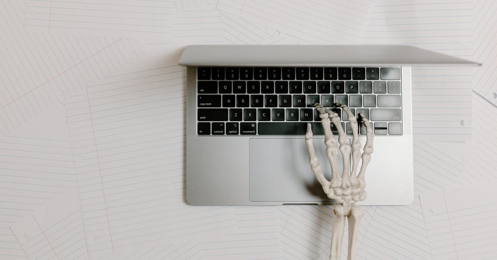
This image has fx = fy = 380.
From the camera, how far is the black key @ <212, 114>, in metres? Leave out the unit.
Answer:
0.491
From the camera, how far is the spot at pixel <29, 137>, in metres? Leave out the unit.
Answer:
0.511
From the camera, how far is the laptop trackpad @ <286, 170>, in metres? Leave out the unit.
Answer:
0.488
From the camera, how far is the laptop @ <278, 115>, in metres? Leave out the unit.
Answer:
0.489
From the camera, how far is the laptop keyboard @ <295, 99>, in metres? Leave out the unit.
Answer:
0.490
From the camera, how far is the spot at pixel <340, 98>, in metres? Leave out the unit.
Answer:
0.489
